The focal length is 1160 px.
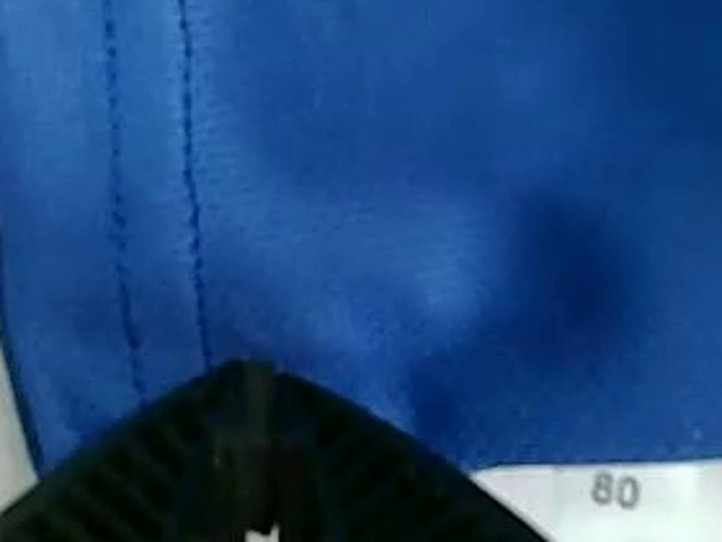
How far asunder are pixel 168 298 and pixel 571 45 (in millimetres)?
49

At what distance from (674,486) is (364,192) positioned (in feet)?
0.150

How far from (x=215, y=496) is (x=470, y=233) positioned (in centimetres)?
3.7

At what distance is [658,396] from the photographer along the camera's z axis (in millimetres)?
122

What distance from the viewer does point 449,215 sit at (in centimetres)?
12.1

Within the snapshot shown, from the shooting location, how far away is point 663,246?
0.120 metres

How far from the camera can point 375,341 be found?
0.404 feet

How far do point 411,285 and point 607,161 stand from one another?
0.024m

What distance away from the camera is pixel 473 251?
12.2 centimetres

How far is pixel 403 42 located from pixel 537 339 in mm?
34

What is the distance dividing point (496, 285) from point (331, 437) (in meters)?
0.024

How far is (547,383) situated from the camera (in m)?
0.123

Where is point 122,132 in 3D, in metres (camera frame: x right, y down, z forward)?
(-0.025, -0.014, 0.120)

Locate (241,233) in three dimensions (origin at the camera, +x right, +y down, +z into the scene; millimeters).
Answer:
(-13, -4, 121)

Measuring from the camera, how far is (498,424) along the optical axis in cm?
12.4

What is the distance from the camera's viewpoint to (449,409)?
12.4 centimetres

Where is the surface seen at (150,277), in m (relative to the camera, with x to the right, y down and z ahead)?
(-0.022, 0.001, 0.123)

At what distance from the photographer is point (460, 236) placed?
0.399 feet
